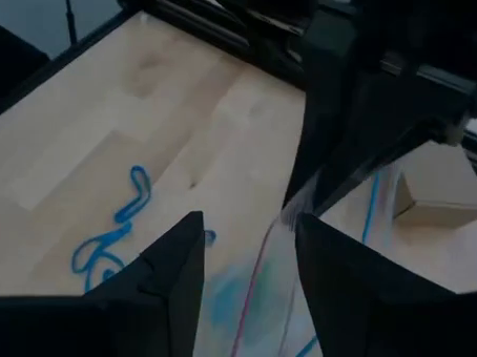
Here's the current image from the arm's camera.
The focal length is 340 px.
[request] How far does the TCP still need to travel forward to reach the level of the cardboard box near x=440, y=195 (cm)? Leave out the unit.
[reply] 26.2
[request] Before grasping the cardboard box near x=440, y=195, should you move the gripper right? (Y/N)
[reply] Y.
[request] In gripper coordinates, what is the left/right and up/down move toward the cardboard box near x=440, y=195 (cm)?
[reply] right by 25.1 / down by 11.1
